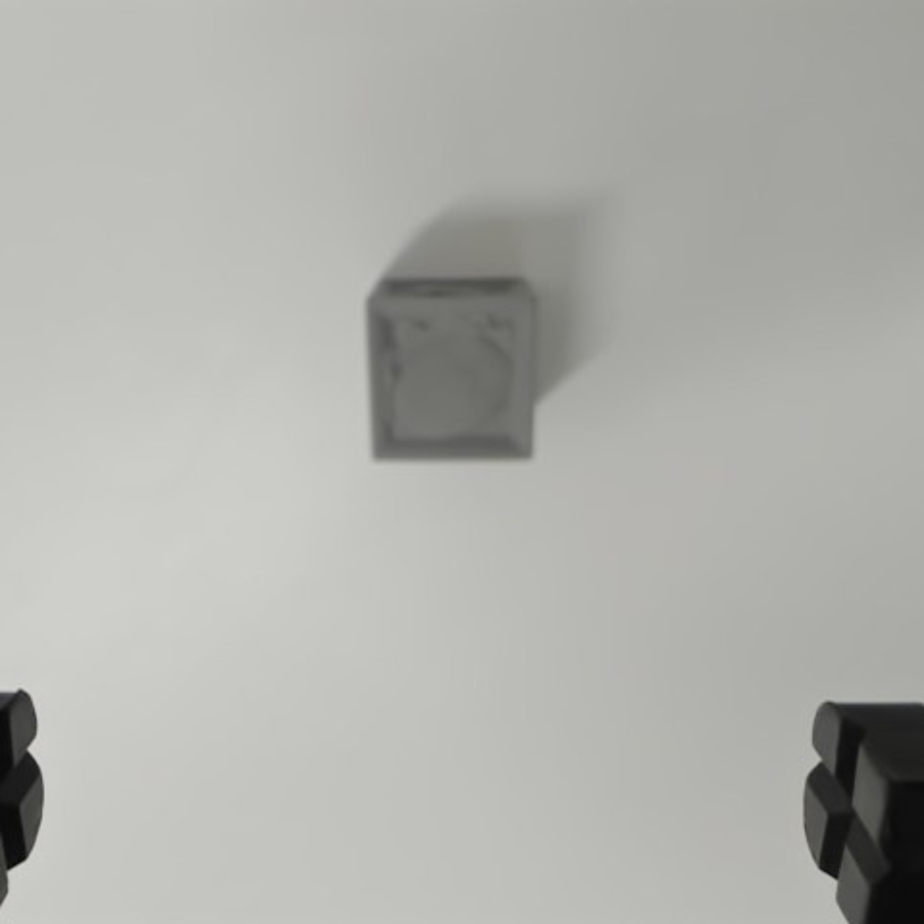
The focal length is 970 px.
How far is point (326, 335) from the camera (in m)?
0.362
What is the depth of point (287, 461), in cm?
37.6
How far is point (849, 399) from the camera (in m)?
0.366
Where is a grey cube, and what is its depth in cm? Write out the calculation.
Position in the image: (453, 341)
Opposite edges: (372, 368), (534, 368)
Size in the image = 534 - 372 = 162 px
Real size ~ 5.2 cm
Depth = focal length * real size / size in the image = 970 * 5.2 / 162 = 31.1 cm
